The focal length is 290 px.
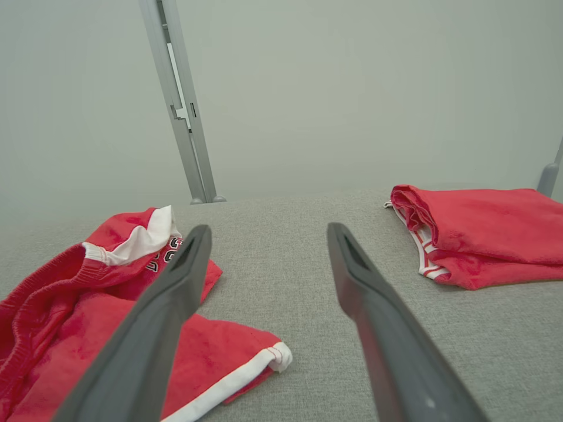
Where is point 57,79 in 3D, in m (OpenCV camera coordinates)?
(-0.560, -0.331, 0.668)

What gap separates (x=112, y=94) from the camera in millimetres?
693

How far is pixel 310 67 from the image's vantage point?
685 millimetres

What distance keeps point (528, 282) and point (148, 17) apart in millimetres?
805

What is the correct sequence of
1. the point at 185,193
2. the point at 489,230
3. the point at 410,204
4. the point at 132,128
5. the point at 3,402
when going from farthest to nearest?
the point at 185,193, the point at 132,128, the point at 410,204, the point at 489,230, the point at 3,402

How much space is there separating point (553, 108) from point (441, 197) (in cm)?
68.4

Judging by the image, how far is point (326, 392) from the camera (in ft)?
0.669

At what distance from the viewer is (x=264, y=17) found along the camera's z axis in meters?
0.633

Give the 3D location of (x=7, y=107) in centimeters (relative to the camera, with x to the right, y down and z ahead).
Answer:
(-72.7, -27.6, 69.1)

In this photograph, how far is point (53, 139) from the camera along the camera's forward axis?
0.735m

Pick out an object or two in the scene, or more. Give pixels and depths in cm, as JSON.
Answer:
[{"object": "folded red cloth", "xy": [499, 234], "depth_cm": 30.7}]

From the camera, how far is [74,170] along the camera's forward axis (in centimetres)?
77.7

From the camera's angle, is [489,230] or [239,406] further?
[489,230]

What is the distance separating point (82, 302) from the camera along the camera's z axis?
24.5 cm

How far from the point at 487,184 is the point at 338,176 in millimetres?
406

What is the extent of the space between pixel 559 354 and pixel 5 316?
43.6 cm

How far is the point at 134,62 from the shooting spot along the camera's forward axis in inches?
26.11

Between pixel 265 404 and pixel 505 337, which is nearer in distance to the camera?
pixel 265 404
